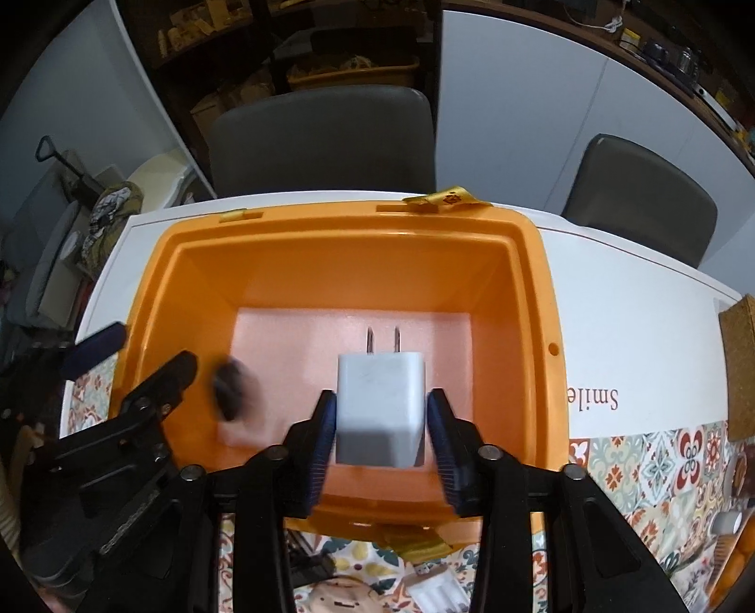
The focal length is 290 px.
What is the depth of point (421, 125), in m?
0.342
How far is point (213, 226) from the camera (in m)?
0.187
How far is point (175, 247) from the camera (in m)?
0.197
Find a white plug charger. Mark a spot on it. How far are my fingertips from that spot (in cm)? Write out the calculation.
Where the fingertips would meet: pixel (384, 405), depth ≈ 12.9 cm
White plug charger: pixel (381, 388), depth ≈ 10.7 cm
Forward = object depth - fingertip depth = 10.7 - 12.9 = -2.2 cm
Right of the fingertips ≈ -0.1 cm
Down from the fingertips ≈ -1.3 cm
Distance = sqrt(forward^2 + right^2 + down^2) = sqrt((-2.2)^2 + (-0.1)^2 + (-1.3)^2) = 2.6 cm
